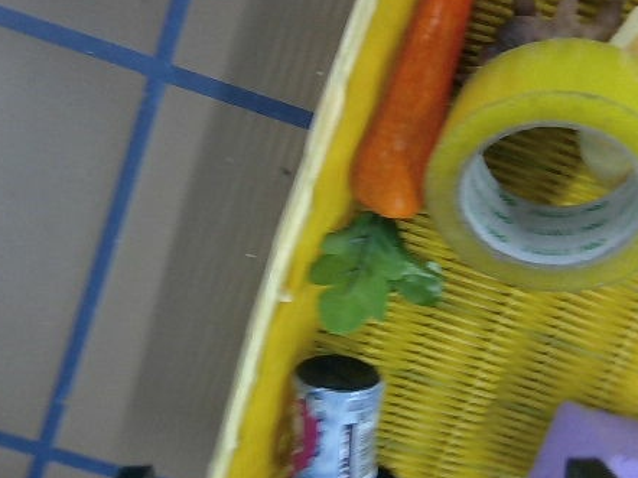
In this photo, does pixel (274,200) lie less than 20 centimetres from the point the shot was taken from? No
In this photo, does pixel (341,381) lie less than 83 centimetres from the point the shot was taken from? Yes
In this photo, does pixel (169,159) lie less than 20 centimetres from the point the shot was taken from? No
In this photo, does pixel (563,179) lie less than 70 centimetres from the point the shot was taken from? Yes
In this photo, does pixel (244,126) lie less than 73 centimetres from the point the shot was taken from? Yes
